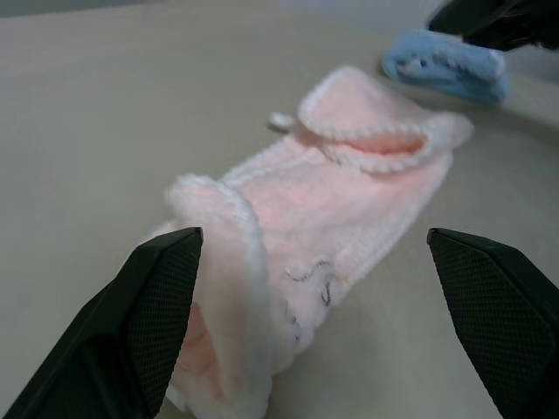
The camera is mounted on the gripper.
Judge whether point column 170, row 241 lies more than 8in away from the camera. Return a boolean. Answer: False
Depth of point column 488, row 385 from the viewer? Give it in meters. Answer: 0.075m
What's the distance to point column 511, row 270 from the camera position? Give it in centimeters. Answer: 7.1cm
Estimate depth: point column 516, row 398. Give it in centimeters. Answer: 6.6cm
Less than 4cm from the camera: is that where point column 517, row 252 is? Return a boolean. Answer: False
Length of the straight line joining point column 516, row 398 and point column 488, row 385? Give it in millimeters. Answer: 9mm
